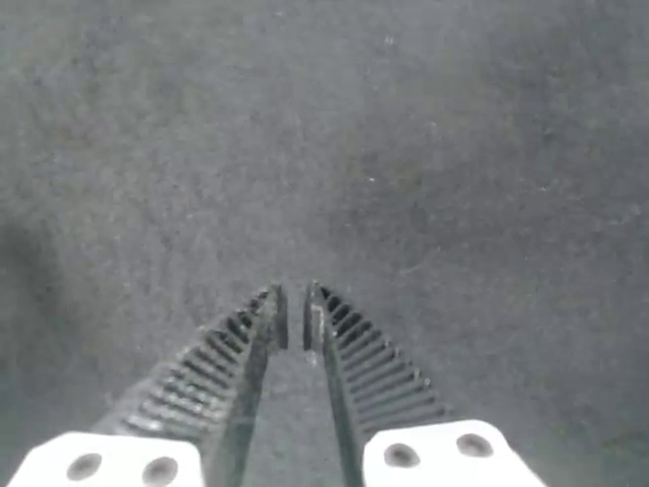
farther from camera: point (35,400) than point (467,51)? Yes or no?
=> yes
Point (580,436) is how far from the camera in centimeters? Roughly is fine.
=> 16 cm
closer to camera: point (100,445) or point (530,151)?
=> point (100,445)
